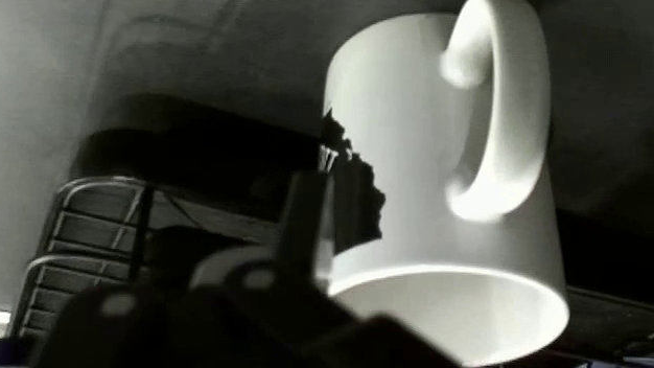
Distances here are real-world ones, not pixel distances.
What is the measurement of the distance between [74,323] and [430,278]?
17.7 cm

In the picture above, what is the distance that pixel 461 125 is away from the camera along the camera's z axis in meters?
0.251

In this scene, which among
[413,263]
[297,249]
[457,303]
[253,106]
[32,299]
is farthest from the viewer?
[32,299]

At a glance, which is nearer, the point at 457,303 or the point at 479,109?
the point at 479,109

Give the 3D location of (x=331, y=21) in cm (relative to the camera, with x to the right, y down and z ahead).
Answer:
(0.2, -6.3, 29.4)

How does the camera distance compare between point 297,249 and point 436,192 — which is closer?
point 297,249

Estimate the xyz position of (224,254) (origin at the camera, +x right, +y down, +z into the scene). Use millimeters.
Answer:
(-39, 27, 305)

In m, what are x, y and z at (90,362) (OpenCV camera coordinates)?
(-0.028, 0.021, 0.099)

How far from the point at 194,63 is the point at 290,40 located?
0.142 ft

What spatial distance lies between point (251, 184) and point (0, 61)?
4.46 inches

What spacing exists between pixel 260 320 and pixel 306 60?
0.218 m

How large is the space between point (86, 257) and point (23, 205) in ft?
0.315

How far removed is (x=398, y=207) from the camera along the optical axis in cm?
23.8

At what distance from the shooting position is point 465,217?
23.2 centimetres

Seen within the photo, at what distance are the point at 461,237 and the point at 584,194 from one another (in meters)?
0.177

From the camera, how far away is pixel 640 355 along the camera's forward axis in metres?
0.410

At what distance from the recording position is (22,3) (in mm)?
295

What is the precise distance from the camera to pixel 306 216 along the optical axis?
0.136m

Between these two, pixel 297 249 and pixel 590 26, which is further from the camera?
pixel 590 26

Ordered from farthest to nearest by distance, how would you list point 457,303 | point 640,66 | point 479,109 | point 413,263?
point 640,66 → point 457,303 → point 479,109 → point 413,263

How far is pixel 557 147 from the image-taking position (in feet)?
1.152

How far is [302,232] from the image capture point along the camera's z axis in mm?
131

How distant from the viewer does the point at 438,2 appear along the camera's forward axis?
0.925 feet
